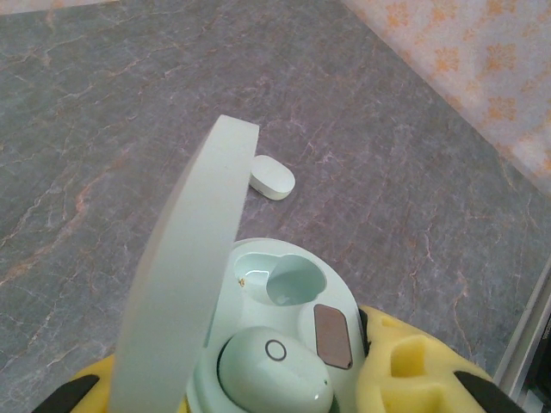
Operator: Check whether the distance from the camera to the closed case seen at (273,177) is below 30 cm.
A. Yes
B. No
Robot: B.
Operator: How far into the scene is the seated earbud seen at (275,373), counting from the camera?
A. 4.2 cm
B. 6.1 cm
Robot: B.
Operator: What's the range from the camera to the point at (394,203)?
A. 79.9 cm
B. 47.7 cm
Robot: B.
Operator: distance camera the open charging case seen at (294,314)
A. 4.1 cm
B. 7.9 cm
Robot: B.
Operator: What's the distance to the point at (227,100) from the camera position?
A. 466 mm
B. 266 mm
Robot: A.
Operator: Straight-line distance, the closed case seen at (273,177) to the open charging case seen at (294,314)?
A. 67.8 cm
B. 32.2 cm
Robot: B.
